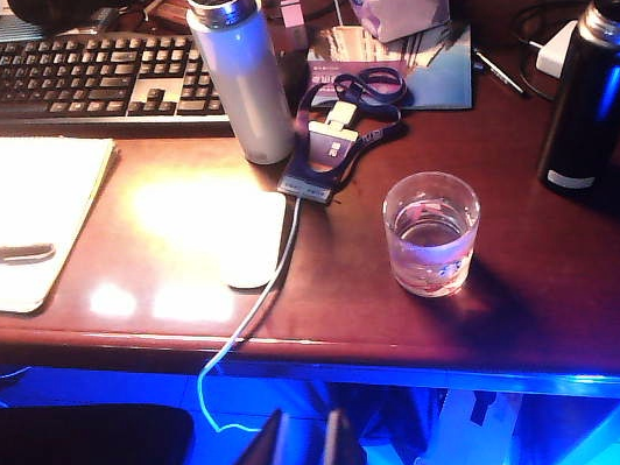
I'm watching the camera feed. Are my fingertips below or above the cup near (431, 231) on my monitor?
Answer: below
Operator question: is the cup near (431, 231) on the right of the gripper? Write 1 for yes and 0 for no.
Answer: 1
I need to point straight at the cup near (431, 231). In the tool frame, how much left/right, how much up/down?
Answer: 6.9 centimetres to the right; 16.6 centimetres down
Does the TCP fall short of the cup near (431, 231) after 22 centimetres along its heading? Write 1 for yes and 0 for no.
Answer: 1
